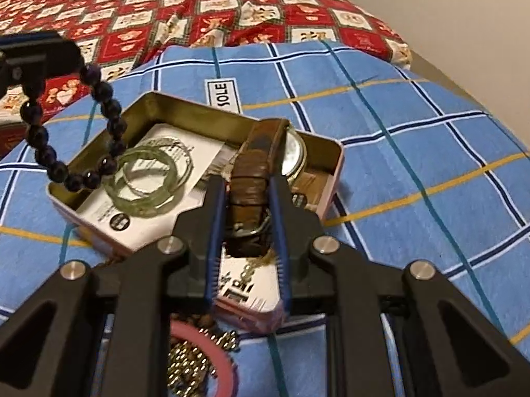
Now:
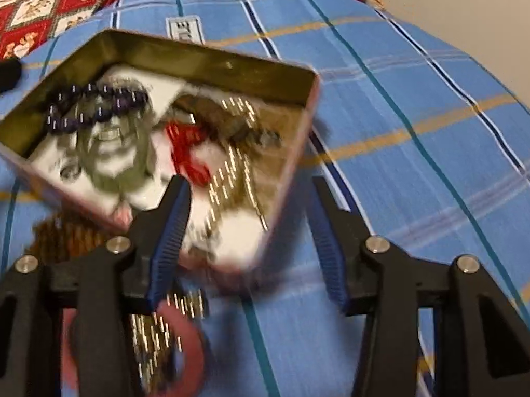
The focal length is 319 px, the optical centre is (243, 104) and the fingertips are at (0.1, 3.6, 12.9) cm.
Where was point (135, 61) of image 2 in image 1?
[176, 121]
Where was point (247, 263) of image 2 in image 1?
[274, 305]
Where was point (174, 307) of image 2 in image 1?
[209, 339]
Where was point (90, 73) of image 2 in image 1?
[135, 128]
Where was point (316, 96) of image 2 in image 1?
[340, 168]
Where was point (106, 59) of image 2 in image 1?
[150, 116]
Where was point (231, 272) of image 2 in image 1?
[260, 312]
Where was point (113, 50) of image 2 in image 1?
[156, 108]
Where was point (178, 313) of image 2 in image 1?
[212, 344]
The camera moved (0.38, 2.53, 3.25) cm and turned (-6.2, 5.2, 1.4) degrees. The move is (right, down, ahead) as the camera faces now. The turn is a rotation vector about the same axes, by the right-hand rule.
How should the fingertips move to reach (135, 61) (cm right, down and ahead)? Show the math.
Match in image 1: (176, 121)
Lens distortion: too large to triangulate
Depth by eye ≈ 28.4 cm
Right of the camera ≈ -10.2 cm
Down from the camera ≈ -4.0 cm
From the fingertips = (right, down, depth) - fingertips = (-10.2, -4.0, 28.4) - (0.1, 3.6, 12.9) = (-10.3, -7.6, 15.5) cm
Between the fingers? no
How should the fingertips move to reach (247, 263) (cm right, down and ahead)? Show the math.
Match in image 1: (274, 305)
Lens distortion: too large to triangulate
Depth by eye ≈ 12.1 cm
Right of the camera ≈ 0.2 cm
Down from the camera ≈ 6.6 cm
From the fingertips = (right, down, depth) - fingertips = (0.2, 6.6, 12.1) - (0.1, 3.6, 12.9) = (0.1, 3.0, -0.8) cm
Between the fingers? no
